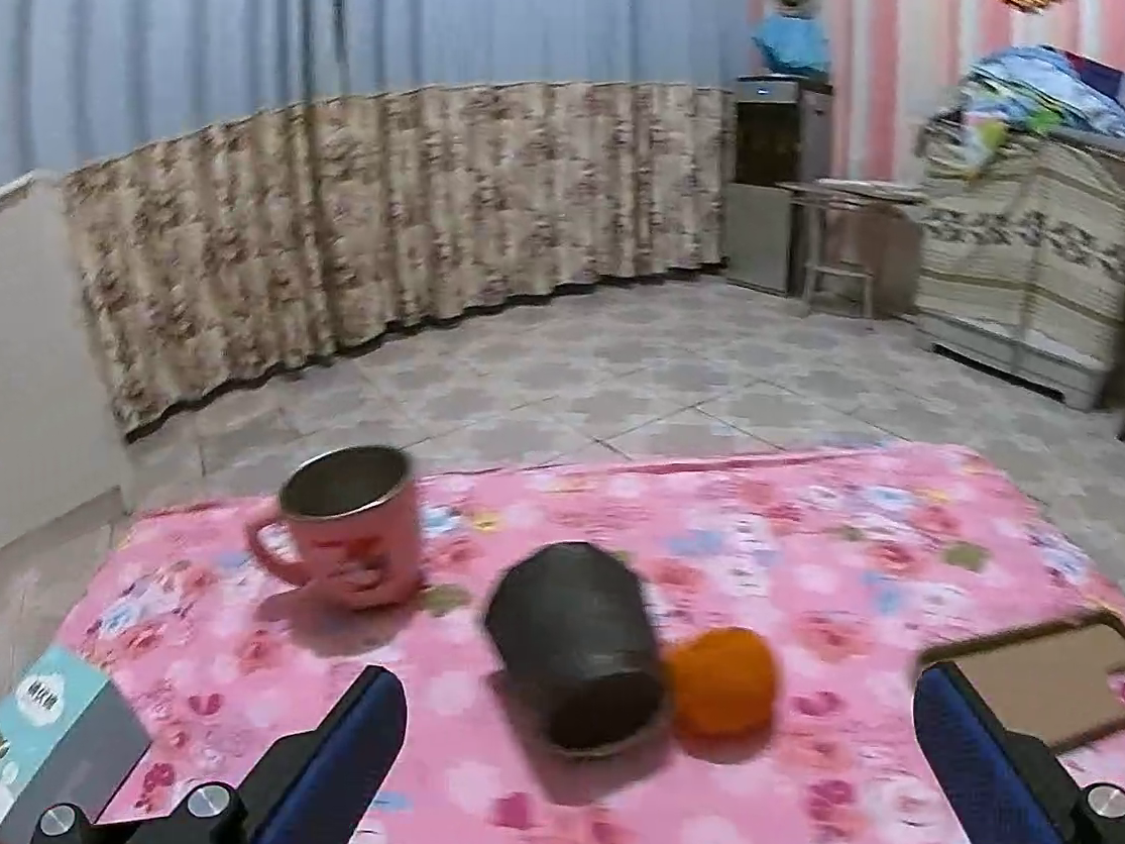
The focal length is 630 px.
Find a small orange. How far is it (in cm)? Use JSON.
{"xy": [719, 676], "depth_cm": 23.5}
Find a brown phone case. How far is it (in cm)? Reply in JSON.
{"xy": [1045, 676], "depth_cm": 26.1}
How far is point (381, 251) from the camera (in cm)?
198.9
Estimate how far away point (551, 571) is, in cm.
25.1
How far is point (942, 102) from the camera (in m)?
1.757
